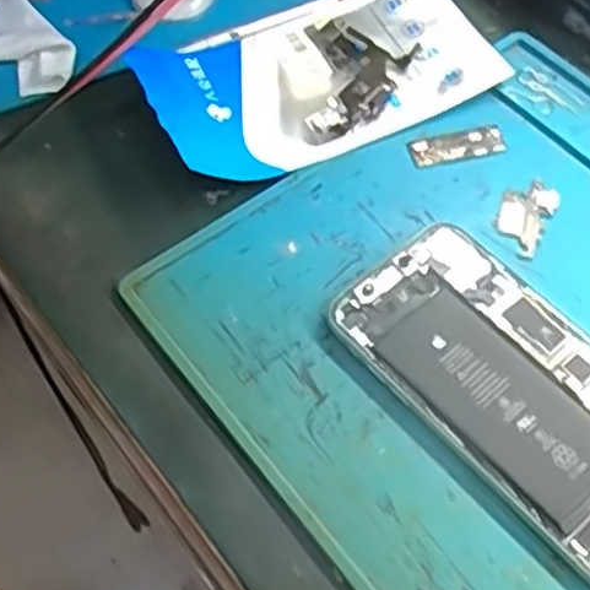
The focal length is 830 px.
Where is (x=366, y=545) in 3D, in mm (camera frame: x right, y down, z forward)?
(25, 88, 293)

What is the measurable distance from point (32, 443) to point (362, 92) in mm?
938

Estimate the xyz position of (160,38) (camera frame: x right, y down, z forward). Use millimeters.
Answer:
(-66, -125, 403)

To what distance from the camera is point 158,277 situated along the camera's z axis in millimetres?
349

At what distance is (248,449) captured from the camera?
0.310 m

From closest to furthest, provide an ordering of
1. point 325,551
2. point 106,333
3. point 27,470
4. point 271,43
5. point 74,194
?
point 325,551, point 106,333, point 74,194, point 271,43, point 27,470

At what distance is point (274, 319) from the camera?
0.337 meters

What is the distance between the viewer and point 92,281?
343 mm

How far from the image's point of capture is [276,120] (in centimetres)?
38.9

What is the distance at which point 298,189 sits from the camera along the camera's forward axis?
37.1 cm

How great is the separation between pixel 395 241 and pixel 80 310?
0.450ft

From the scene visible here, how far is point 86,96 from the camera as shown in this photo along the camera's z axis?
15.21 inches

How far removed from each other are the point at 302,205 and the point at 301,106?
57mm

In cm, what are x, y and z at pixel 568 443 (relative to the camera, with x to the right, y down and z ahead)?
(10.1, 5.5, 30.8)

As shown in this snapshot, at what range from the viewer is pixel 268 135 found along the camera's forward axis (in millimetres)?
386

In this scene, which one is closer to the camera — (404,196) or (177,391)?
(177,391)

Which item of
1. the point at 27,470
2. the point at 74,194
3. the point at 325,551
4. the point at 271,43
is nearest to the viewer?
the point at 325,551

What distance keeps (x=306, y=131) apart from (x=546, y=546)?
0.208 metres

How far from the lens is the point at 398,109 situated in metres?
0.393

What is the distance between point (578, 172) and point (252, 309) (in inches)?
6.45

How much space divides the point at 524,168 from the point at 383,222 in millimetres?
72

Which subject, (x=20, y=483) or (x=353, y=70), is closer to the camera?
(x=353, y=70)

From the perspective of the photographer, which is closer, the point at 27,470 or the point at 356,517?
the point at 356,517
